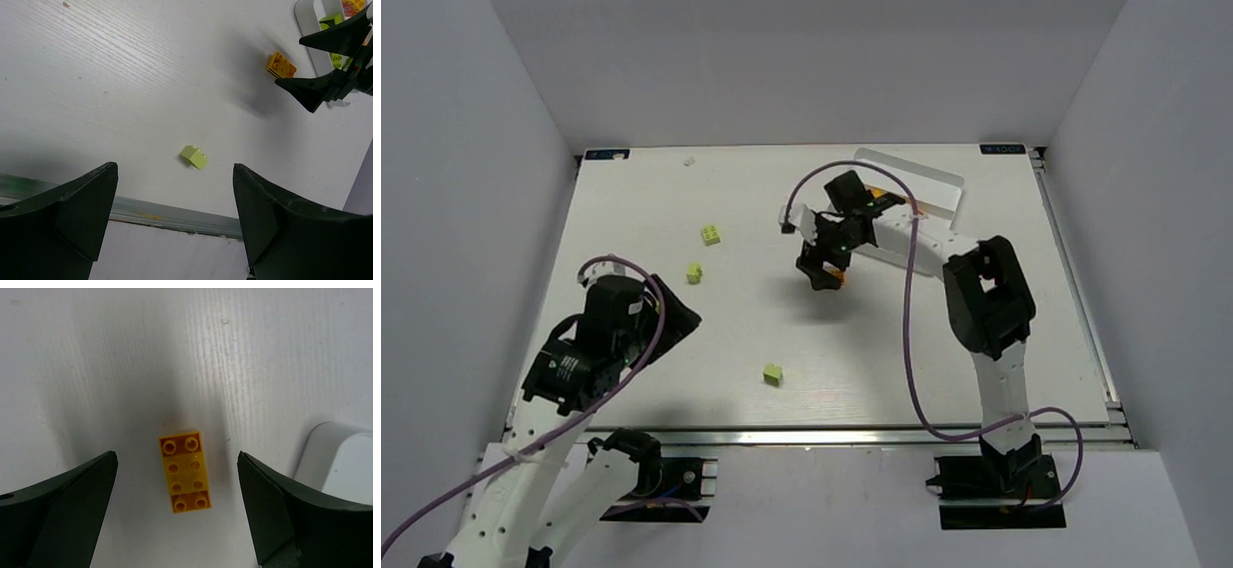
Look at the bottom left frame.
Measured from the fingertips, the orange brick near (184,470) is 25 millimetres away.
